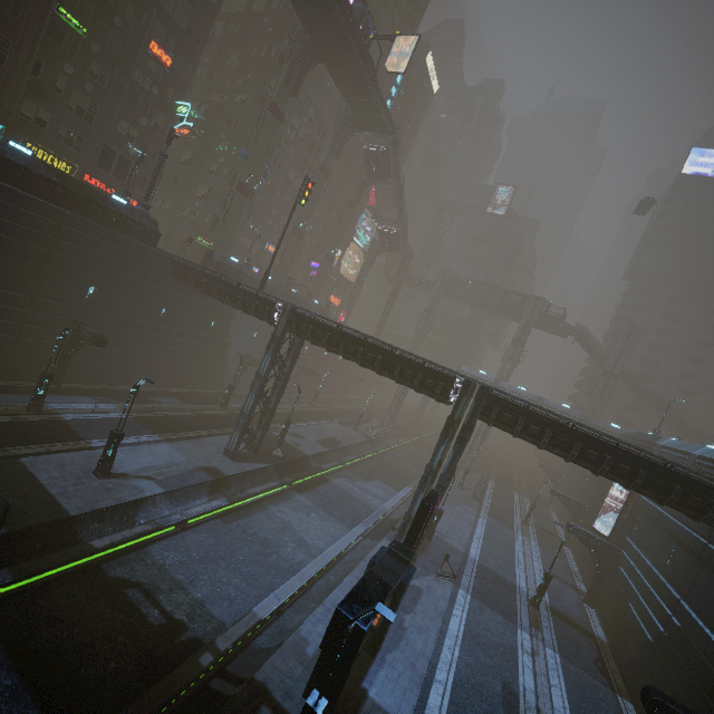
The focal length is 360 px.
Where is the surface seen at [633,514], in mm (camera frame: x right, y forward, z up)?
(21282, 27516, -12167)

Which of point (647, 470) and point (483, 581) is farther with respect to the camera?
point (483, 581)

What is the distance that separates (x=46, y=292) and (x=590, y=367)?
78568mm

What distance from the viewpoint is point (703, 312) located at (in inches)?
2488

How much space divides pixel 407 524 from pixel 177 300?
2664cm

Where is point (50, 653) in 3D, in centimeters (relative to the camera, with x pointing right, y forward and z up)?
(-956, 1115, -925)

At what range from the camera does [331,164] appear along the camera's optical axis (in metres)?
48.9

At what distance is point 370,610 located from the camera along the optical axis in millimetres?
8945

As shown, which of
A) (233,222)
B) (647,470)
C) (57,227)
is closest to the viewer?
(647,470)

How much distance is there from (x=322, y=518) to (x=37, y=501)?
16.1 metres

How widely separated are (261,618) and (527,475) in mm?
66964

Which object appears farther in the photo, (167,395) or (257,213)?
(257,213)

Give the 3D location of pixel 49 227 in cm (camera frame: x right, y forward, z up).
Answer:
(-1936, 2248, 819)

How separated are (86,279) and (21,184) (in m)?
6.43

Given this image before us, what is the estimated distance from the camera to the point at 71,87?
2820 centimetres

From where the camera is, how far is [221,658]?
12.9 meters

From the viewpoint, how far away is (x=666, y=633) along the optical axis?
59.9 feet

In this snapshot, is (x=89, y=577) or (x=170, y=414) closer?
(x=89, y=577)

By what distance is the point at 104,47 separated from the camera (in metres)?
30.0

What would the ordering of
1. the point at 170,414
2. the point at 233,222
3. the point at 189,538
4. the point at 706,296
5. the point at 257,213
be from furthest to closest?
the point at 706,296, the point at 257,213, the point at 233,222, the point at 170,414, the point at 189,538

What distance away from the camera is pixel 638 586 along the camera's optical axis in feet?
72.6

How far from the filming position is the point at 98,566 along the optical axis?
48.2ft

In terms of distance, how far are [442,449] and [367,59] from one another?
40681 mm
